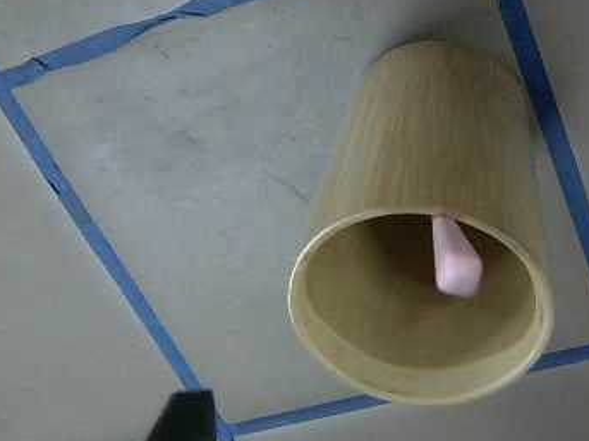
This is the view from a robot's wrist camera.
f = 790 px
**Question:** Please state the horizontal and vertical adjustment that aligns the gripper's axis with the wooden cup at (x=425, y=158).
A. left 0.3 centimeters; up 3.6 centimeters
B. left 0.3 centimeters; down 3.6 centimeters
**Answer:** A. left 0.3 centimeters; up 3.6 centimeters

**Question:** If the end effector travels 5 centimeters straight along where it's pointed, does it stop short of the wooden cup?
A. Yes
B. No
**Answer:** A. Yes

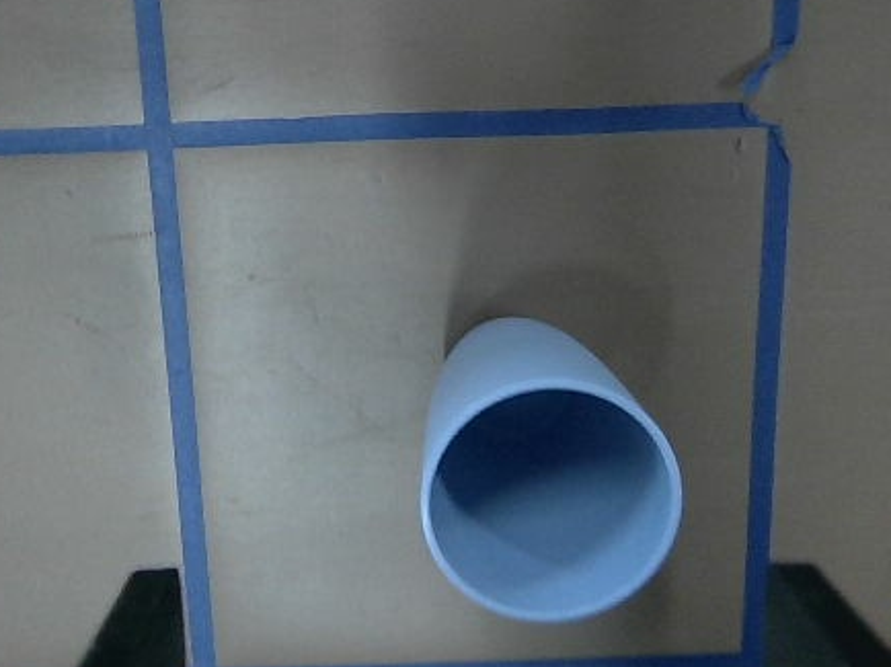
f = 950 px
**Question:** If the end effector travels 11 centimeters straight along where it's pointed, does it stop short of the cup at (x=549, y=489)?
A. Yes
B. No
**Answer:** A. Yes

